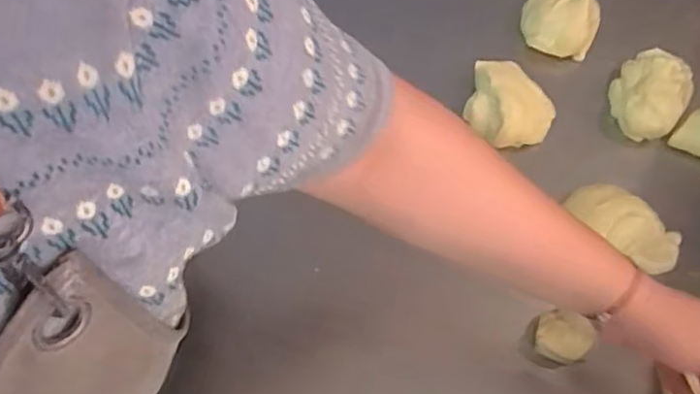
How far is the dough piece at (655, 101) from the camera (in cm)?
72.7
